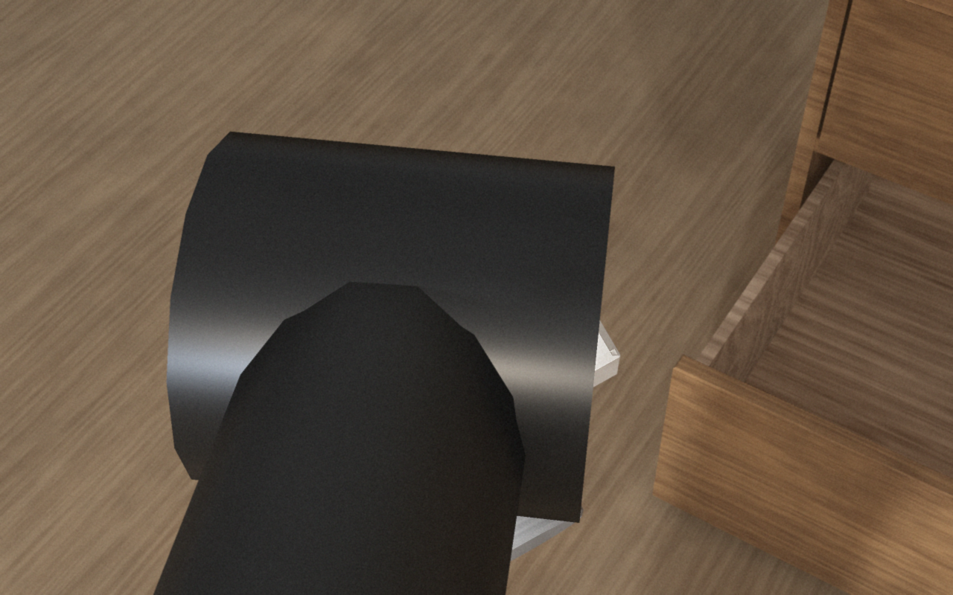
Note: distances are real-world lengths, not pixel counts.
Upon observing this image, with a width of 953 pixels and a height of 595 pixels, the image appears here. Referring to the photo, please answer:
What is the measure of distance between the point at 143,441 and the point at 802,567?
0.416 metres

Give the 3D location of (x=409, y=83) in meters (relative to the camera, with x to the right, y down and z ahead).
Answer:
(-0.053, -0.171, 1.168)

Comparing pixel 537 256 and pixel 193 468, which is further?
pixel 193 468

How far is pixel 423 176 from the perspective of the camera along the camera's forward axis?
0.360 metres

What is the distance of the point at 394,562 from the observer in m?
0.279

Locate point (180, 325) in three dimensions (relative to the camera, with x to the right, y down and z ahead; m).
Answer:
(-0.070, 0.007, 0.347)

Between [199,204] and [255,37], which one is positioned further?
[255,37]

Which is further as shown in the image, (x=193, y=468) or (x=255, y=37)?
(x=255, y=37)

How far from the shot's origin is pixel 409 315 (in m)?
0.334

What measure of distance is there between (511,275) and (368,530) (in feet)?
0.276

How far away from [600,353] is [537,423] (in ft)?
0.552

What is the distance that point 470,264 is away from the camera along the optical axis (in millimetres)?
344

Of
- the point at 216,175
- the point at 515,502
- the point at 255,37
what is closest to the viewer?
the point at 515,502

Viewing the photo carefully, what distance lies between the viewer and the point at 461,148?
1.117 metres

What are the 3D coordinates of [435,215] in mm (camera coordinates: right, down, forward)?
(-10, -20, 351)

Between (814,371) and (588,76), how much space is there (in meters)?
0.343

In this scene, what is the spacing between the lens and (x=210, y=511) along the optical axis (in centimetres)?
29.5

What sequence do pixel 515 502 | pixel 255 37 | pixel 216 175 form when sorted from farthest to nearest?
pixel 255 37
pixel 216 175
pixel 515 502

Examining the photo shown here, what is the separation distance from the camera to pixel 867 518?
2.591 feet

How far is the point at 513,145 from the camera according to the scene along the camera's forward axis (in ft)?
3.672

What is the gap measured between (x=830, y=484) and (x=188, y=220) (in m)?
0.523

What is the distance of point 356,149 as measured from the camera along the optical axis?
0.376 metres
